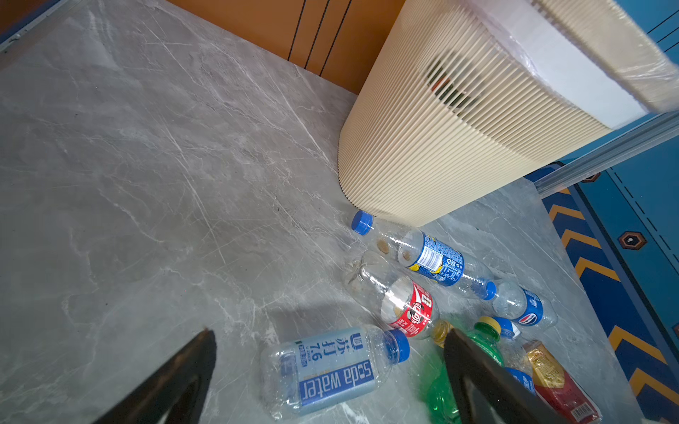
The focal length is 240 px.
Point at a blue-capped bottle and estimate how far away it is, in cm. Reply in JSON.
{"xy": [411, 248], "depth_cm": 33.8}
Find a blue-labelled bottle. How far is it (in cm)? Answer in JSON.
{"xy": [321, 370], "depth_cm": 21.2}
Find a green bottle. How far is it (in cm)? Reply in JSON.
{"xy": [442, 404], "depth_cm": 27.7}
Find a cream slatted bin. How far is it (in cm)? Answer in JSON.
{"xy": [458, 121], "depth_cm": 22.9}
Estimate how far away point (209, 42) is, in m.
0.416
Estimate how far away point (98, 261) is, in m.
0.224
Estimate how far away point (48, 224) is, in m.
0.221
